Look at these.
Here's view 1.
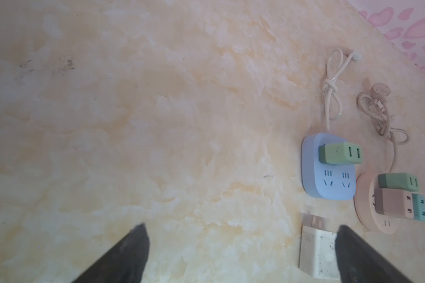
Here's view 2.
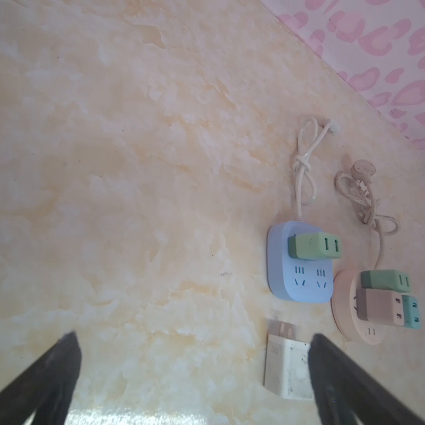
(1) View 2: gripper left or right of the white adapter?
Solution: Left.
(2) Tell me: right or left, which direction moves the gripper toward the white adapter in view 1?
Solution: Right.
